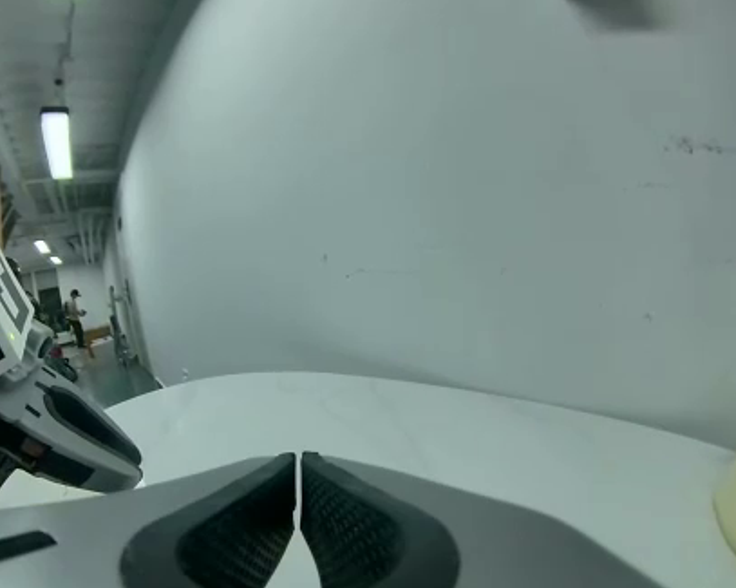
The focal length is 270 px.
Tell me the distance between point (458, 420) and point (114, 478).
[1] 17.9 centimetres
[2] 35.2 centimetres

2

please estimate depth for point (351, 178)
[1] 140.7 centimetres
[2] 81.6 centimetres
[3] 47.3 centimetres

3

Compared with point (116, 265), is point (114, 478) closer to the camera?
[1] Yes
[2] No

1

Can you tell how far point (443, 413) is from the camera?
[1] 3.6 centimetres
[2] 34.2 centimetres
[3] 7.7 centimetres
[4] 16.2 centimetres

2

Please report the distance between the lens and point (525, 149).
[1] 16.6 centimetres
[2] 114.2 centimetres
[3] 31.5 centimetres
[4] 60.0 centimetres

3

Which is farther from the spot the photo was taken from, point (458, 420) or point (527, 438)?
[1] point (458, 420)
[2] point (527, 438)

1

